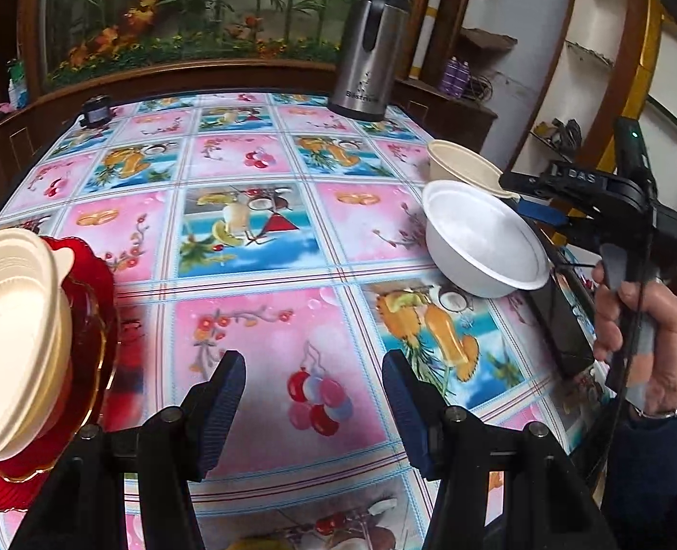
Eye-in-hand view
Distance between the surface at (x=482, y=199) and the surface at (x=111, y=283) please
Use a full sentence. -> The real-world distance between the surface at (x=482, y=199) and the surface at (x=111, y=283) is approximately 36.5 cm.
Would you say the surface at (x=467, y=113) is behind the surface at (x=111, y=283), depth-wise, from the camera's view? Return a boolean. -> True
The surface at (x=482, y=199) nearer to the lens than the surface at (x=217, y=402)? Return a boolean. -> False
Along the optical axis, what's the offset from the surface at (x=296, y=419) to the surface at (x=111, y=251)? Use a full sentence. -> In this image, the surface at (x=111, y=251) is behind the surface at (x=296, y=419) by roughly 4.9 cm.
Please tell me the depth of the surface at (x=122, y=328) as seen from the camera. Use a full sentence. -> From the viewpoint of this photo, the surface at (x=122, y=328) is 17.0 cm away.
